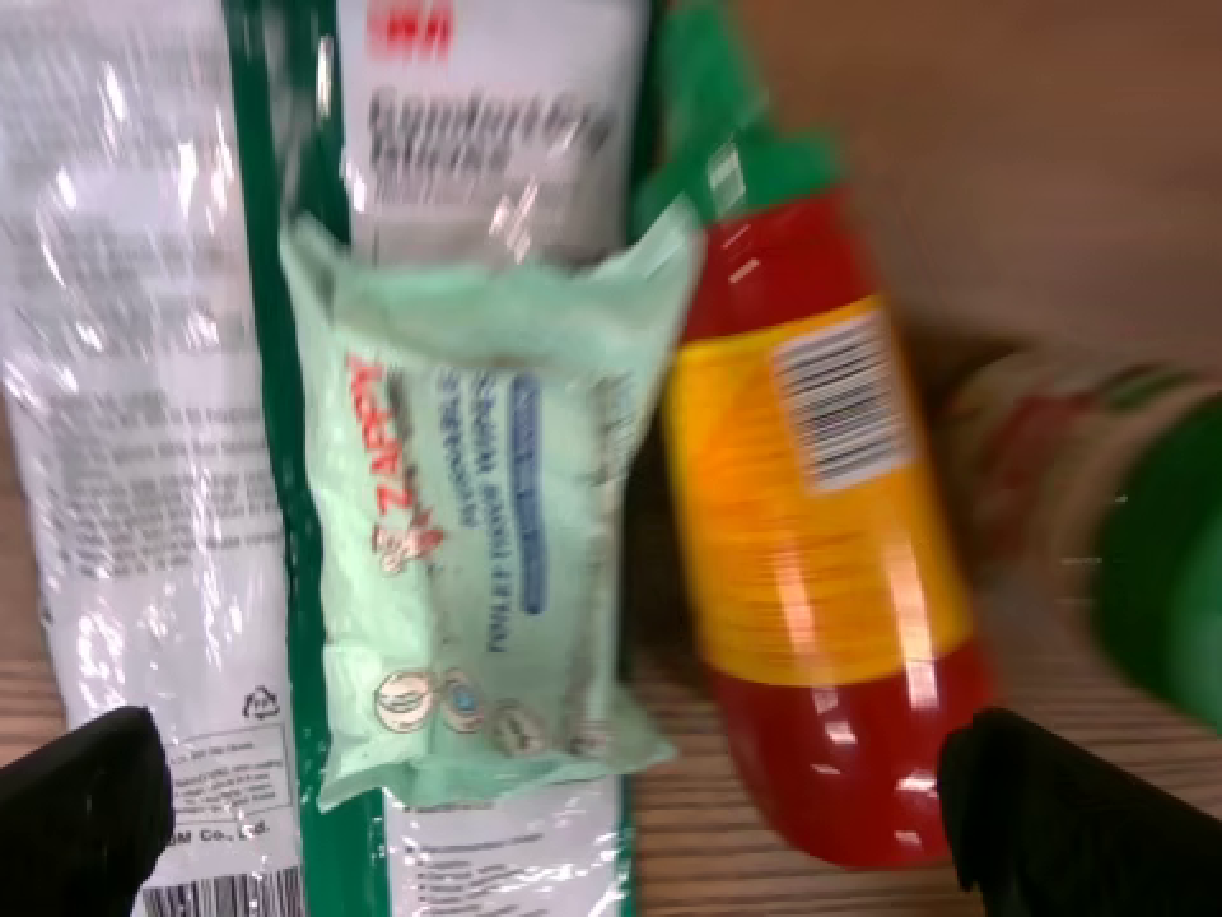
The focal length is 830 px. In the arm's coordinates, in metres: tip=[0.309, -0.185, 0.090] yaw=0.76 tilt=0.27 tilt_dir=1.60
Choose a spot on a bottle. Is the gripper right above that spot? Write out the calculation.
Bottle: at (828, 594)
Where the gripper would land: (503, 559)
Error right in the image ≈ 0.062 m
Error up in the image ≈ -0.008 m
Image right, in the arm's axes = (cos(yaw), sin(yaw)) = (cos(0.76), sin(0.76)) = (0.725, 0.689)
Image up, in the arm's axes = (-sin(yaw), cos(yaw)) = (-0.689, 0.725)
Move = error right * image right + error up * image up = 0.062 * (0.725, 0.689) + (-0.008) * (-0.689, 0.725) = (0.050, 0.037) m
Target = tip + move = (0.309, -0.185) + (0.050, 0.037) = (0.359, -0.148) m
Length of the move = sqrt(0.050^2 + 0.037^2) = 0.062 m
Lined up (within 0.02 m)? 0.062 >= 0.02, so no
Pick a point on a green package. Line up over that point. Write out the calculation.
Green package: at (482, 373)
Where the gripper would land: (503, 559)
Error right in the image ≈ -0.004 m
Error up in the image ≈ 0.035 m
Image right, in the arm's axes = (cos(yaw), sin(yaw)) = (cos(0.76), sin(0.76)) = (0.725, 0.689)
Image up, in the arm's axes = (-sin(yaw), cos(yaw)) = (-0.689, 0.725)
Move = error right * image right + error up * image up = -0.004 * (0.725, 0.689) + 0.035 * (-0.689, 0.725) = (-0.027, 0.023) m
Target = tip + move = (0.309, -0.185) + (-0.027, 0.023) = (0.282, -0.162) m
Length of the move = sqrt((-0.027)^2 + 0.023^2) = 0.035 m
Lined up already (within 0.02 m)? 0.035 >= 0.02, so no
